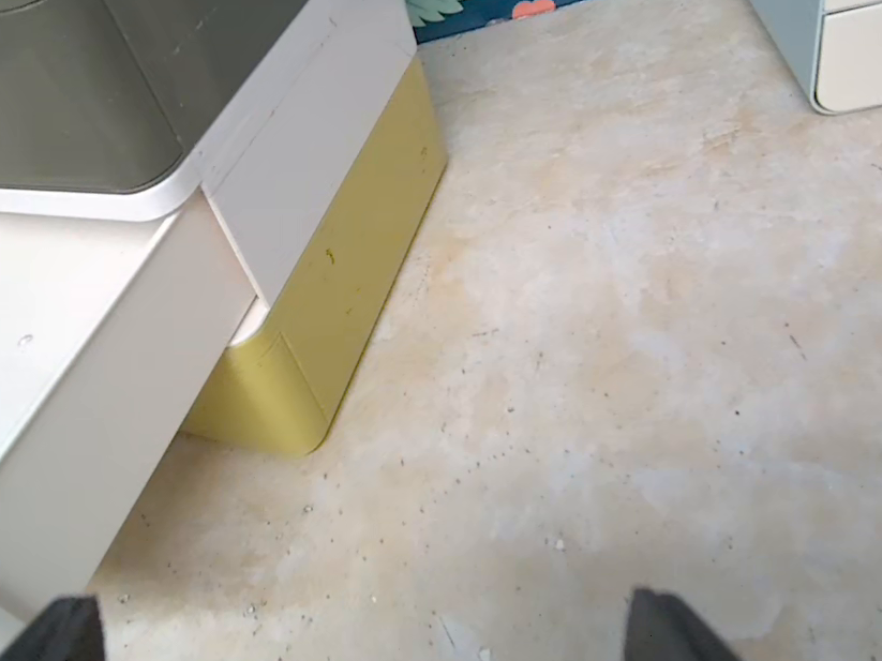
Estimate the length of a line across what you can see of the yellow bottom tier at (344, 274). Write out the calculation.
True size ≈ 19.6 cm
Edge pixels: (244, 448), (435, 117)
Size in pixels = √((435 − 244)² + (448 − 117)²) = 382 px
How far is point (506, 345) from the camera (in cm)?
32.4
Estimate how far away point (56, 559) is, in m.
0.20
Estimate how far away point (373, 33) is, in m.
0.34
